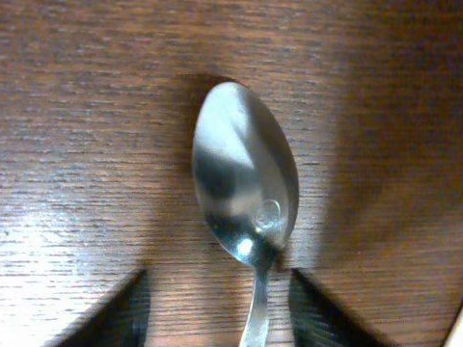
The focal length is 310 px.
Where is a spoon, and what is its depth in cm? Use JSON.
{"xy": [245, 174], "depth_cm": 7.4}
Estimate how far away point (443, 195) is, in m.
0.091
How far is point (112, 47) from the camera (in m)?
0.071
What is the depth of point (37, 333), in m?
0.106
